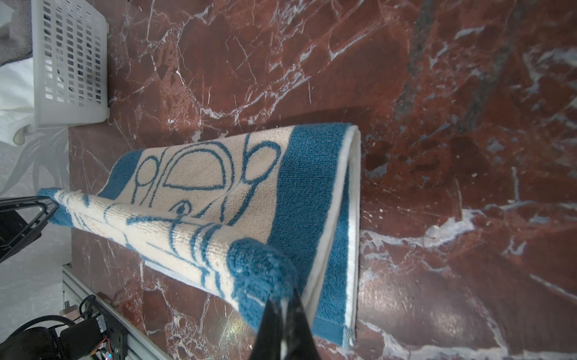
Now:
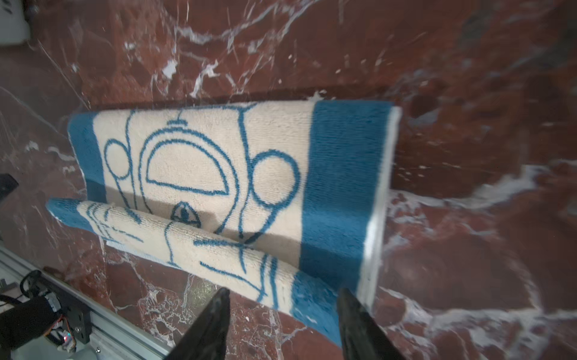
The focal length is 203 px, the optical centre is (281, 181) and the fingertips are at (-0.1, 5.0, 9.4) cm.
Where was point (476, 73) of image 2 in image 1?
[410, 136]
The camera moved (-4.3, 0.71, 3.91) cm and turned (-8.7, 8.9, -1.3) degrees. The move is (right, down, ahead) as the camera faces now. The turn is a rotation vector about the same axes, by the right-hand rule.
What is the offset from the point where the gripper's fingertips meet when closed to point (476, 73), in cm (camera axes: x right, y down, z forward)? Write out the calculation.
Same point in image 1: (410, 136)
Lens distortion: small
With the camera's turn undone = (410, 136) rotated by (8.7, -8.9, 1.3) degrees = (375, 110)
Shift in x = 375 - 476 = -101 px
Pixels from centre = 375 - 281 = 94 px
Depth = (focal length * move right - pixels from centre * move ahead) / shift = (203 * (-4.3) - 94 * 3.91) / (-101) = (-872.9 - 367.54) / (-101) = -1240.44 / (-101) = 12.3 cm
Right of the camera ~ 11.8 cm
Down from the camera ~ -6.1 cm
From the fingertips = (right, down, depth) - fingertips = (11.8, -6.1, 12.3) - (-0.1, 5.0, 9.4) = (11.9, -11.1, 2.9) cm
Between the fingers? no
